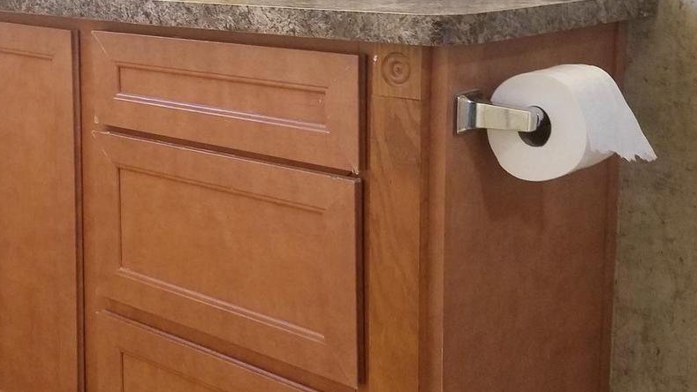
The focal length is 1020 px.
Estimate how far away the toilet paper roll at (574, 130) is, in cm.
103.9
